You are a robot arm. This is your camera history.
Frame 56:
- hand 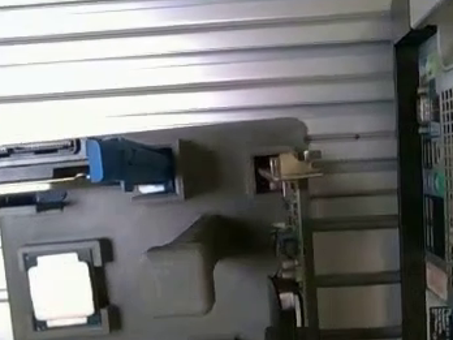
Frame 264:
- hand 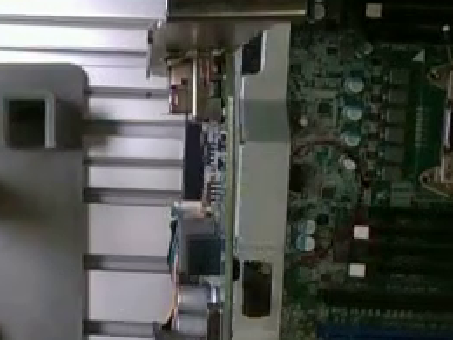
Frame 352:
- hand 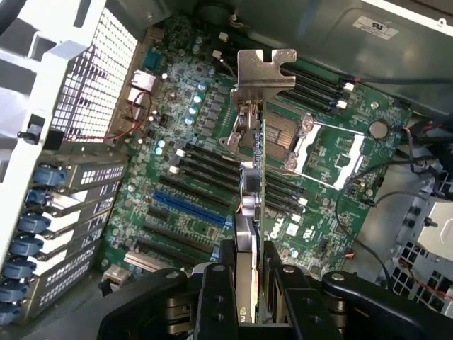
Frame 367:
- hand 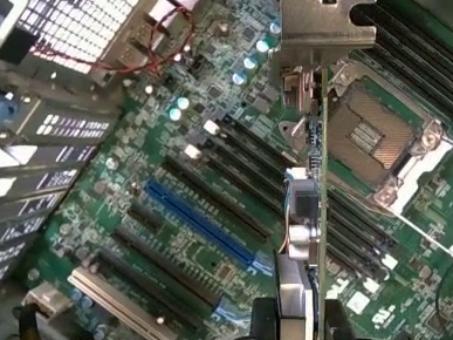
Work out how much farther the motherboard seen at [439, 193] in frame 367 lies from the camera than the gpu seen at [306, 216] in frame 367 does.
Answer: by 157 millimetres
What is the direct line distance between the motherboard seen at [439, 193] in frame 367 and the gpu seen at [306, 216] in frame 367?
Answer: Roughly 197 millimetres.
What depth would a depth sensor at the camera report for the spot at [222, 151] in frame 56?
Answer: It's 353 millimetres away.
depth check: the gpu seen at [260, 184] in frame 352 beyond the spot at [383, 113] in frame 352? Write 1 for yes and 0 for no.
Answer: 0
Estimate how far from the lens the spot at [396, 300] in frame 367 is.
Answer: It's 310 millimetres away.
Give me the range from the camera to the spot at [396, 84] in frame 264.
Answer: Close to 387 millimetres.
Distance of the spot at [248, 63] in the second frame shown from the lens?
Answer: Its depth is about 251 millimetres.
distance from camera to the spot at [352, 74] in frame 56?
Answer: I'd estimate 351 millimetres.
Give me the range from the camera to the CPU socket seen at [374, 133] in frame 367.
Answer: Close to 307 millimetres.
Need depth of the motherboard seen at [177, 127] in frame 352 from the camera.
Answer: Roughly 326 millimetres.
